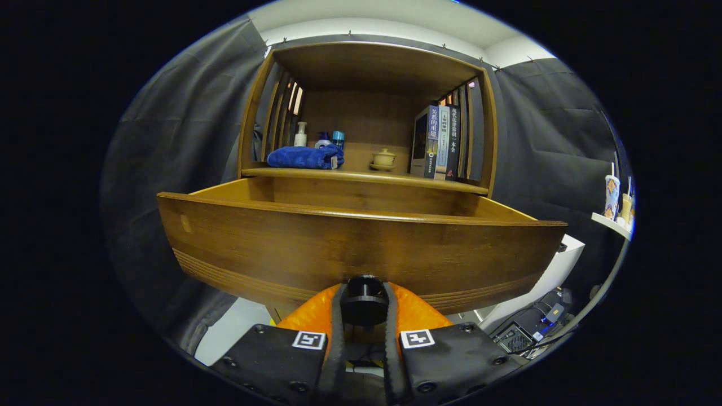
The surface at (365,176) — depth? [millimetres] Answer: It's 349mm away.
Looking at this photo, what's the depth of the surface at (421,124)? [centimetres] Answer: Looks like 52cm.
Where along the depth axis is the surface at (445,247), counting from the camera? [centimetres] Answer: It's 13cm away.
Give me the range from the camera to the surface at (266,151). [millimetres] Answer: I'd estimate 439mm.
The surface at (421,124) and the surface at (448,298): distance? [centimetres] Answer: Looks like 57cm.
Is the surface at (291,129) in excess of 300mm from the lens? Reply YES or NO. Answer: YES
